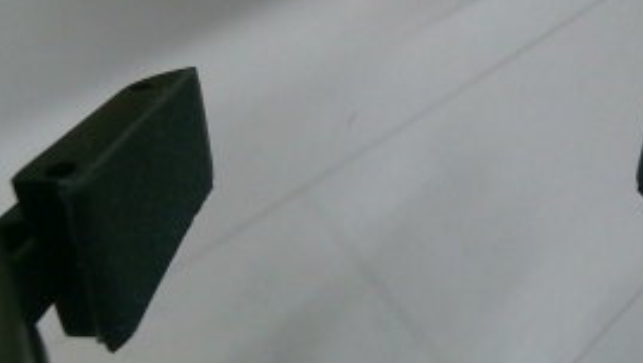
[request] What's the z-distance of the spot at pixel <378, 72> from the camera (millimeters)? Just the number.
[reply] 196
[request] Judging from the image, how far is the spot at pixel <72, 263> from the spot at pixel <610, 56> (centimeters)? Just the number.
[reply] 20.8
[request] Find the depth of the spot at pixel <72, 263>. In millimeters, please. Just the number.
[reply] 73
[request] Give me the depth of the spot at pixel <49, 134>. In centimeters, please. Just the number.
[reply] 18.6
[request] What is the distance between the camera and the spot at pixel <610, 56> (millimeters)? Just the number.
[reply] 199
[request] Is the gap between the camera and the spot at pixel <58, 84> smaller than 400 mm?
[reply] Yep
